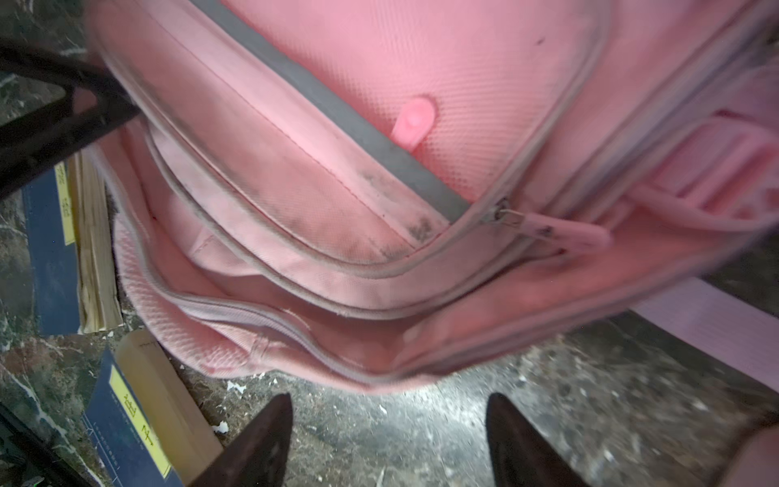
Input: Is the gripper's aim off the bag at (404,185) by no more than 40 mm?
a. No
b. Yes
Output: a
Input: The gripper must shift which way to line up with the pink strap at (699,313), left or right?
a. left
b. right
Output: b
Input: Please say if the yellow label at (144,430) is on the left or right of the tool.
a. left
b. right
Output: a
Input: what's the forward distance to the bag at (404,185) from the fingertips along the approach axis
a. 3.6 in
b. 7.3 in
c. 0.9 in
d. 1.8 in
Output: d
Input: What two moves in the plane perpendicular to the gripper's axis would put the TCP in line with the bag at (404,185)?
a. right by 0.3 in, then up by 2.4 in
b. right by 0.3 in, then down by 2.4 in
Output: a
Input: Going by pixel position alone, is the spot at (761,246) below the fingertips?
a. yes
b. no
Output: b
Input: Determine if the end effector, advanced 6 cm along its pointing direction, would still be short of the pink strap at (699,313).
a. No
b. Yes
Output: a
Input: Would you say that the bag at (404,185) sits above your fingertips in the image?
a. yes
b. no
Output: a
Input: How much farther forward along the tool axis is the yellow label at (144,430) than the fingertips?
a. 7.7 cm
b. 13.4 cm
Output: a
